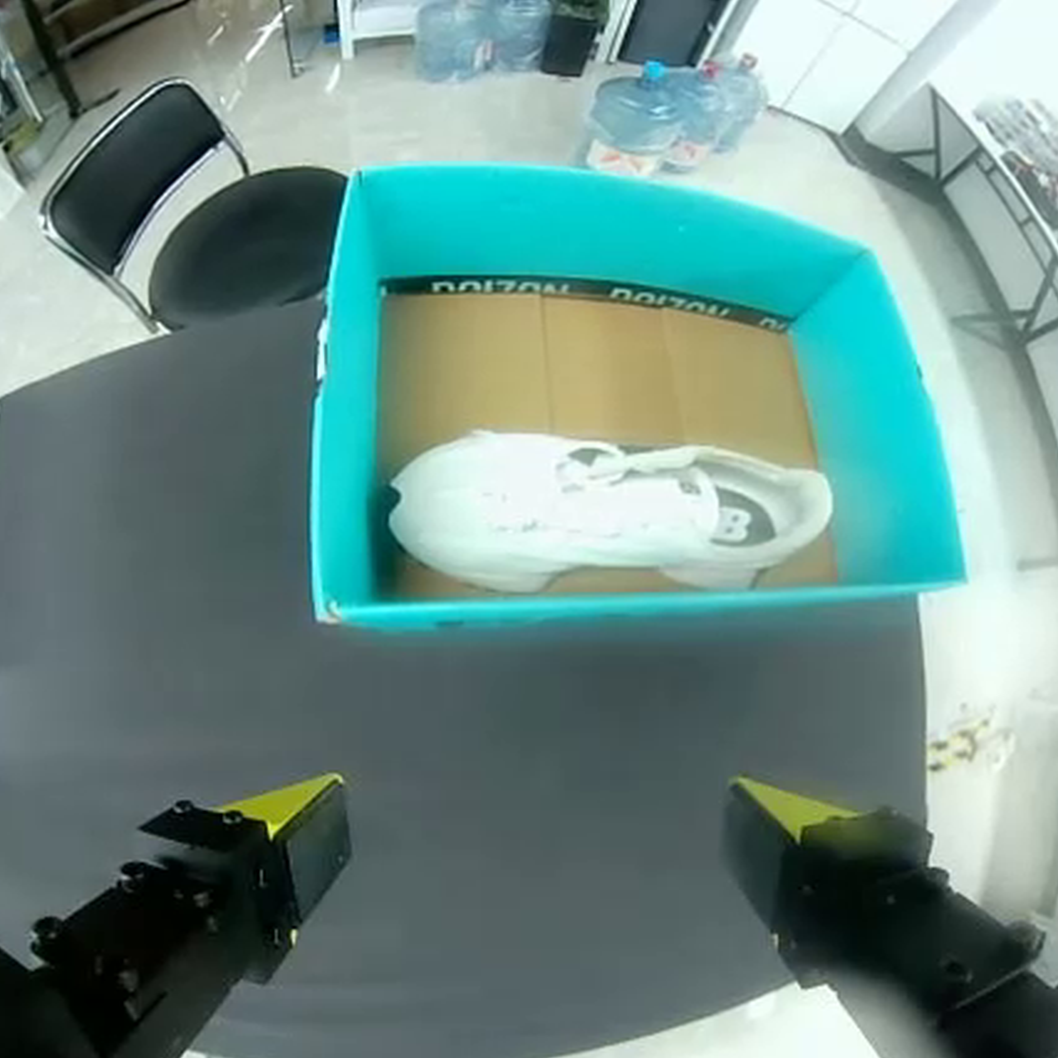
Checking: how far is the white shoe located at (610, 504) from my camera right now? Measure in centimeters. roughly 29.9 centimeters
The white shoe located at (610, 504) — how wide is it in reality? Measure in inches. roughly 3.0 inches
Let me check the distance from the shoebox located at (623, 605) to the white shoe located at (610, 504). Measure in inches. roughly 3.5 inches
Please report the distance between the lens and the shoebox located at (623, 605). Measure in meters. roughly 0.232 meters
